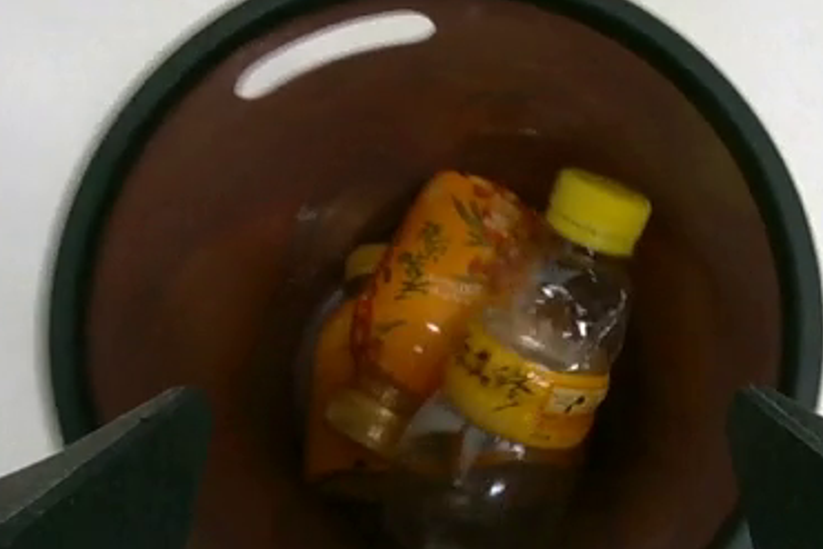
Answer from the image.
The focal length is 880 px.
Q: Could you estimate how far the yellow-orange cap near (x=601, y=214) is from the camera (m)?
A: The depth is 0.295 m.
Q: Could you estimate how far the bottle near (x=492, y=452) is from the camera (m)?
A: The depth is 0.292 m.
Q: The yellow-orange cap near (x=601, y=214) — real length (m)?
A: Best guess, 0.034 m.
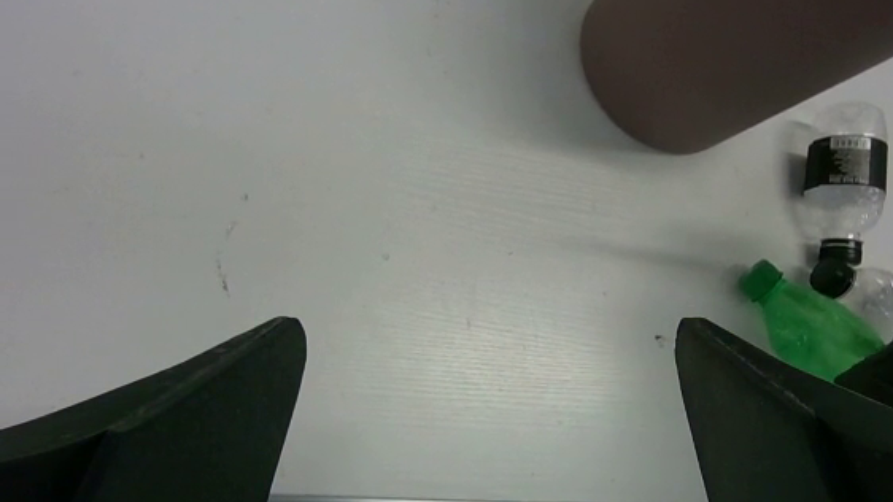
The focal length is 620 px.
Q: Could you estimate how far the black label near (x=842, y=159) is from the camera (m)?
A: The depth is 0.494 m.
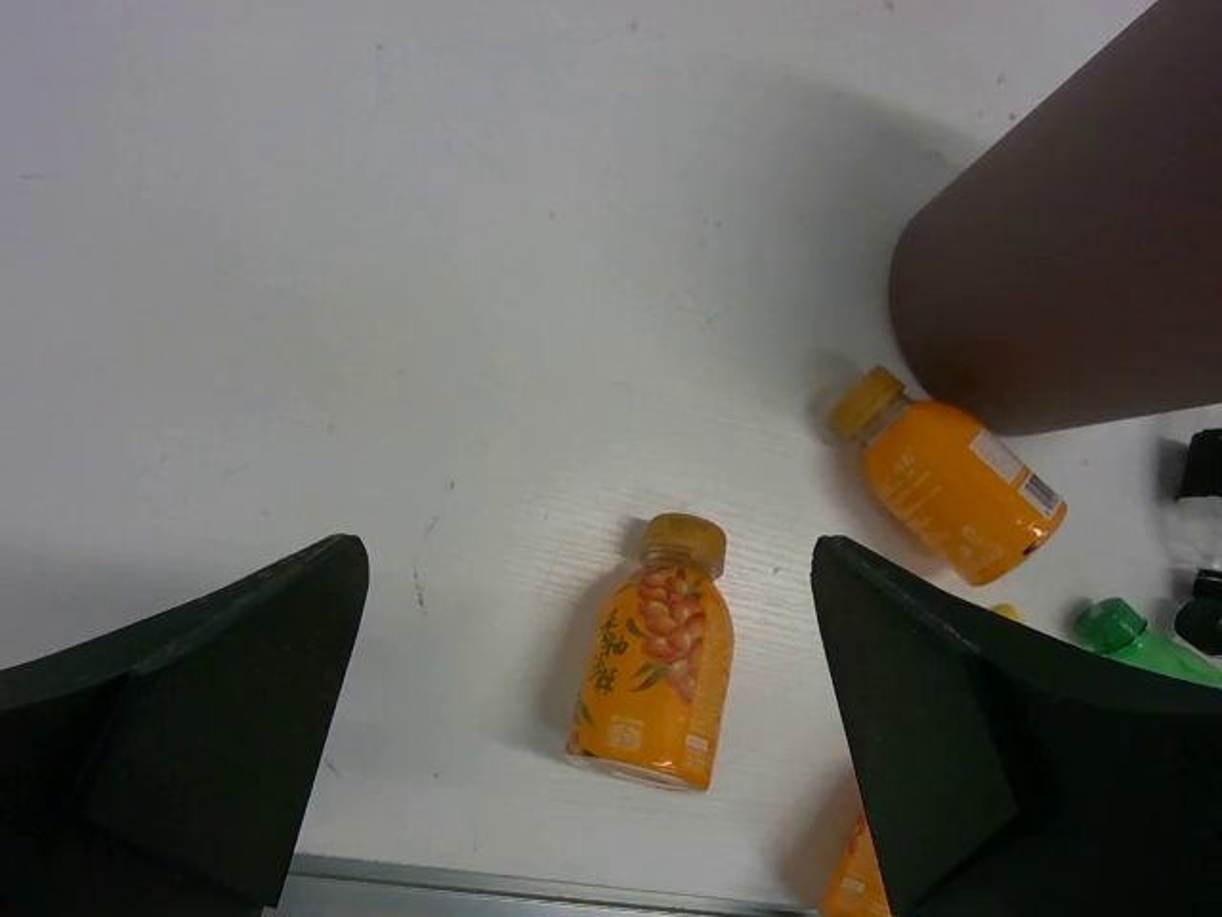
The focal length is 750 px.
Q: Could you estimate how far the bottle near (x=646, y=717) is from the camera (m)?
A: The depth is 0.287 m.
